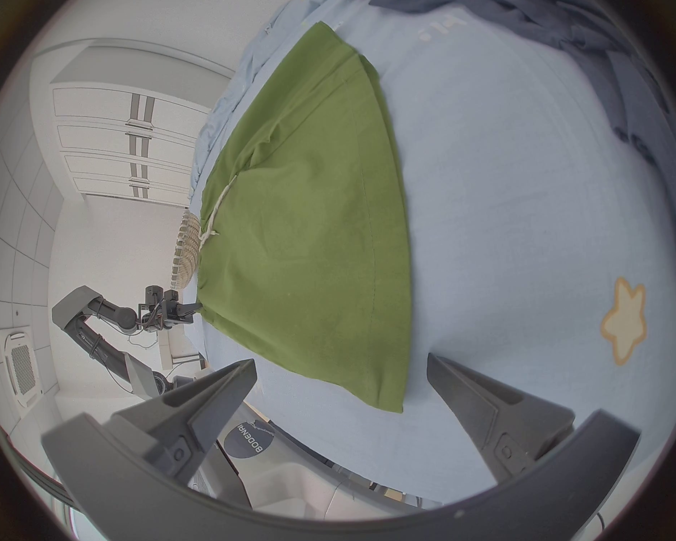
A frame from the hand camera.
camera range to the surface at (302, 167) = 15 centimetres.
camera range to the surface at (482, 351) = 7 centimetres.
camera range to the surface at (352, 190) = 11 centimetres.
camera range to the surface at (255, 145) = 22 centimetres.
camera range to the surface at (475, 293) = 8 centimetres.
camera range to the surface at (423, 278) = 9 centimetres.
